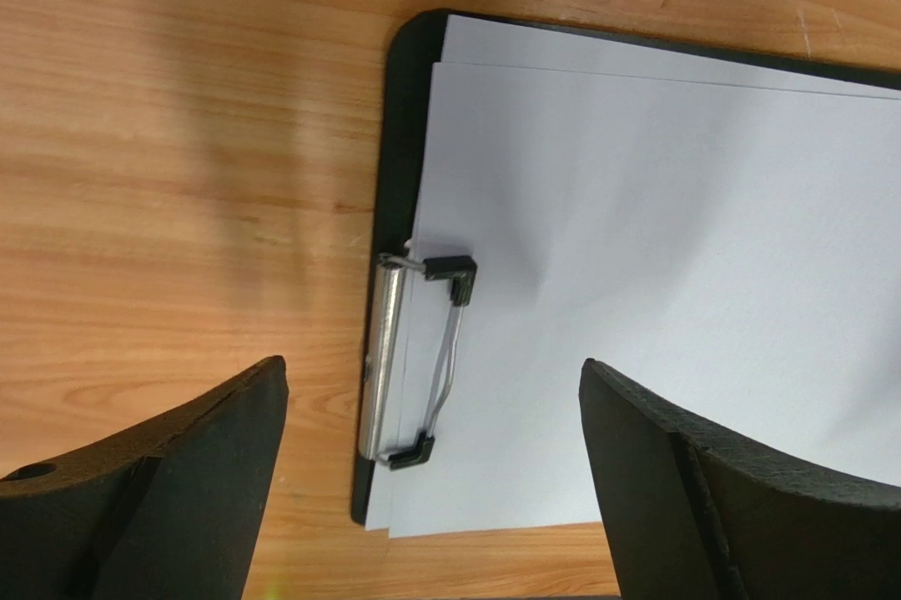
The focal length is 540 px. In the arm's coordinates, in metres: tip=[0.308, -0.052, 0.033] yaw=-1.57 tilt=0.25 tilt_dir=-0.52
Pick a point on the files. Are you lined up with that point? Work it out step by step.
Files: at (697, 275)
Going straight down, the gripper lands at: (423, 309)
Offset right in the picture ≈ 0.090 m
Offset up in the picture ≈ 0.007 m
Picture right, in the arm's axes = (cos(yaw), sin(yaw)) = (cos(-1.57), sin(-1.57)) = (0.001, -1.000)
Picture up, in the arm's axes = (-sin(yaw), cos(yaw)) = (1.000, 0.001)
Move = offset right * picture right + offset up * picture up = 0.090 * (0.001, -1.000) + 0.007 * (1.000, 0.001) = (0.007, -0.090) m
Target = tip + move = (0.308, -0.052) + (0.007, -0.090) = (0.315, -0.142) m
Distance to move = sqrt(0.007^2 + (-0.090)^2) = 0.090 m
Lined up (within 0.02 m)? 0.090 >= 0.02, so no
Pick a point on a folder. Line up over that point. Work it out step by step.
Folder: at (403, 150)
Going straight down, the gripper lands at: (423, 309)
Offset right in the picture ≈ -0.004 m
Offset up in the picture ≈ 0.053 m
Picture right, in the arm's axes = (cos(yaw), sin(yaw)) = (cos(-1.57), sin(-1.57)) = (0.001, -1.000)
Picture up, in the arm's axes = (-sin(yaw), cos(yaw)) = (1.000, 0.001)
Move = offset right * picture right + offset up * picture up = -0.004 * (0.001, -1.000) + 0.053 * (1.000, 0.001) = (0.053, 0.004) m
Target = tip + move = (0.308, -0.052) + (0.053, 0.004) = (0.361, -0.048) m
Distance to move = sqrt(0.053^2 + 0.004^2) = 0.053 m
Lined up to begin with (within 0.02 m)? 0.053 >= 0.02, so no
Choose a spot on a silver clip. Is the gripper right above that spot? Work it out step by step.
Silver clip: at (384, 362)
Going straight down, the gripper lands at: (423, 309)
Offset right in the picture ≈ -0.013 m
Offset up in the picture ≈ -0.022 m
Picture right, in the arm's axes = (cos(yaw), sin(yaw)) = (cos(-1.57), sin(-1.57)) = (0.001, -1.000)
Picture up, in the arm's axes = (-sin(yaw), cos(yaw)) = (1.000, 0.001)
Move = offset right * picture right + offset up * picture up = -0.013 * (0.001, -1.000) + (-0.022) * (1.000, 0.001) = (-0.022, 0.013) m
Target = tip + move = (0.308, -0.052) + (-0.022, 0.013) = (0.286, -0.039) m
Distance to move = sqrt((-0.022)^2 + 0.013^2) = 0.026 m
Lined up (within 0.02 m)? 0.026 >= 0.02, so no
